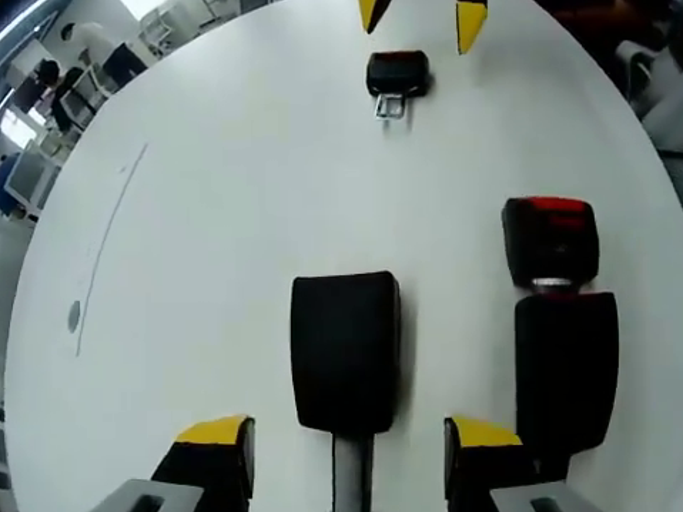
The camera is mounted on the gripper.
How far into the scene is the spot at pixel column 334, row 439, counting from the camera? (Unit: mm) Roughly is fine. Digits only. 135
closer one? the spot at pixel column 377, row 101 / the spot at pixel column 158, row 424 spot at pixel column 158, row 424
How far back from the lens is the spot at pixel column 294, row 169? (Unit: mm) Roughly is fine. Digits only. 223
Which of the spot at pixel column 364, row 320 or the spot at pixel column 217, row 194 is the shorter distance from the camera? spot at pixel column 364, row 320
How far back from the lens is the spot at pixel column 379, row 103? (Unit: mm) Roughly is fine. Digits only. 220
